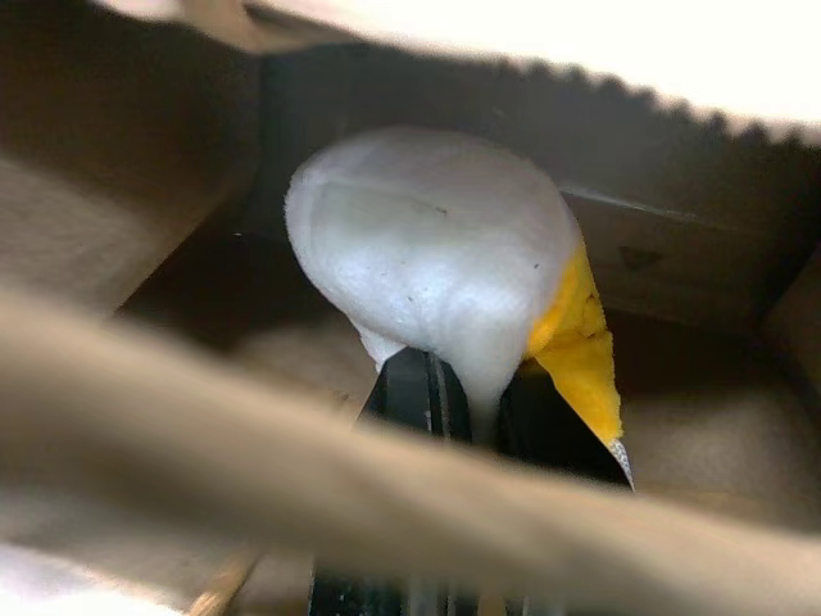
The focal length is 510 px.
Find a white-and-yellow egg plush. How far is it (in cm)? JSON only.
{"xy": [445, 244], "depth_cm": 7.1}
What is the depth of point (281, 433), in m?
0.071
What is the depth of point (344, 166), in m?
0.082
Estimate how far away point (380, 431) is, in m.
0.072
